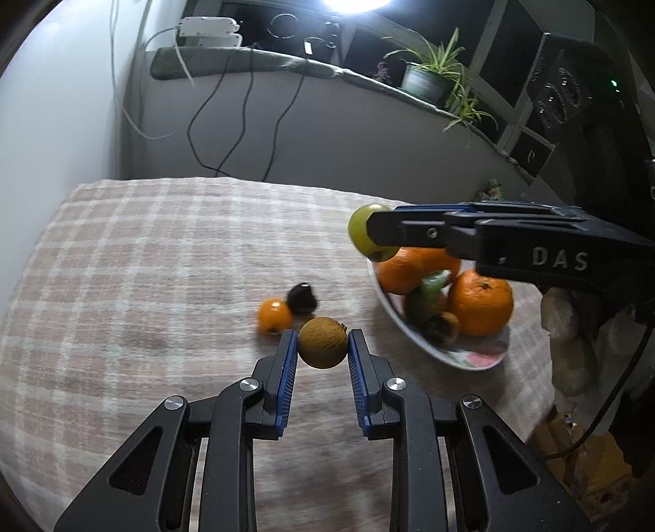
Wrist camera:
<question>To put the potted plant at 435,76 on the opposite side of the brown kiwi-like fruit at 321,337 in the camera's view, should it be moved left or right?</question>
<answer>left</answer>
<question>When rendering a z-buffer whose values increase with distance from the camera, which has the larger value, the dark fruit at 301,300 or the brown kiwi-like fruit at 321,337?</question>
<answer>the dark fruit</answer>
<question>If this photo were turned upside down, which would then appear lower in it: the dark fruit at 301,300 or the potted plant?</question>
<answer>the potted plant</answer>
<question>Which is horizontally closer to the right edge of the image, the dark fruit at 301,300 or the potted plant?</question>
<answer>the potted plant</answer>
<question>With +z pointing forward from the camera, does the potted plant have the lesser z coordinate compared with the dark fruit at 301,300?</question>
<answer>no</answer>
